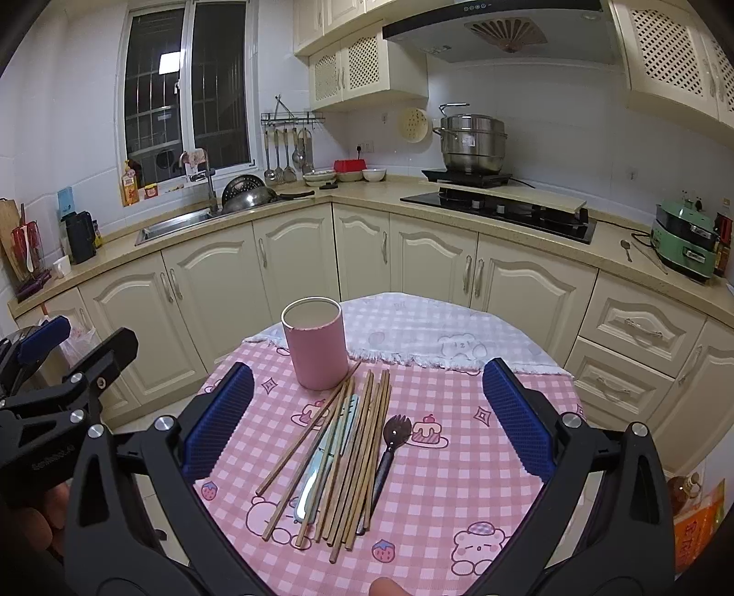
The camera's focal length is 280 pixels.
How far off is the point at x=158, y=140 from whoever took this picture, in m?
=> Somewhere near 1.175 m.
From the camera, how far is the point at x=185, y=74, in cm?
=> It's roughly 108.3 cm from the lens.
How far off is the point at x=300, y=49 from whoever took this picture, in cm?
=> It's 133.8 cm away.
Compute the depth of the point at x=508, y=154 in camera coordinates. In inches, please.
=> Its depth is about 45.7 in.
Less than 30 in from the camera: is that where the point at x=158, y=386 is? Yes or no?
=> no
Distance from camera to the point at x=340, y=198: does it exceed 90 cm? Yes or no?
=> yes
